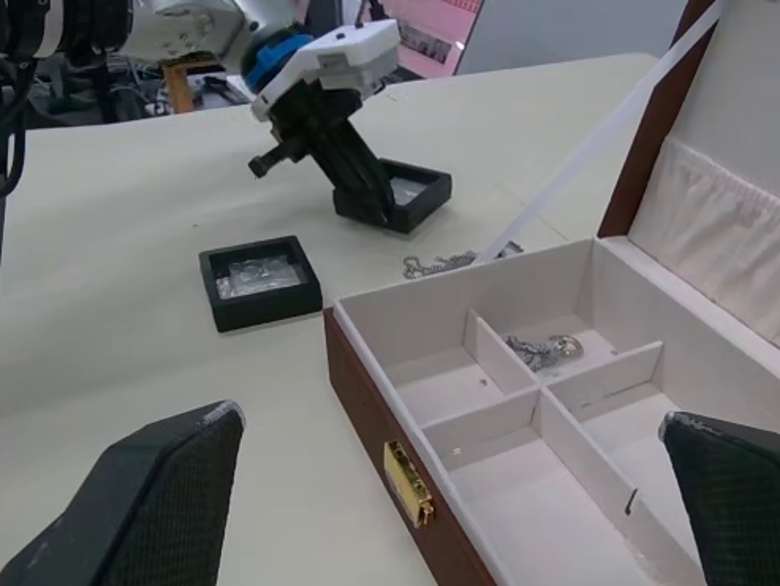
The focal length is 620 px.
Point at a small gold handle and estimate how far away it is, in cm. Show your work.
Pixel: (402, 475)
Opposite edges: (386, 443), (427, 522)
Apparent size = sqrt((427 - 386)**2 + (522 - 443)**2) = 89 px
Real size ~ 3.6 cm
Distance from the camera = focal length * real size / apparent size = 620 * 3.6 / 89 = 25.1 cm
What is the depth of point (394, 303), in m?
0.32
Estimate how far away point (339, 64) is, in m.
0.38
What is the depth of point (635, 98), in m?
0.30
